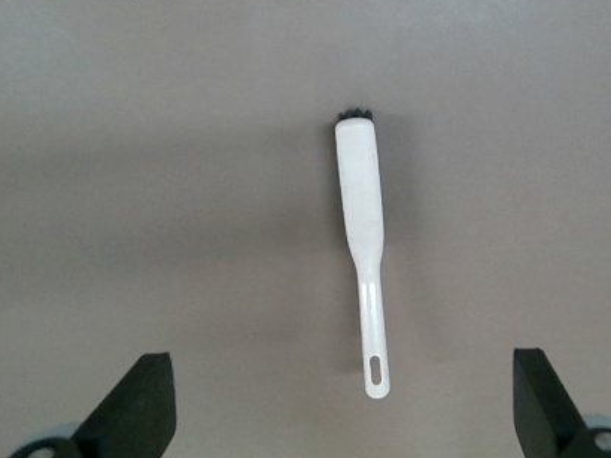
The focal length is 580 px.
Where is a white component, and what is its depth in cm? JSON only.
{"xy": [356, 148], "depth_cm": 56.7}
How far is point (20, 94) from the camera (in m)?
0.591
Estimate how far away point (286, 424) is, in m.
0.671
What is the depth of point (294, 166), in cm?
61.1
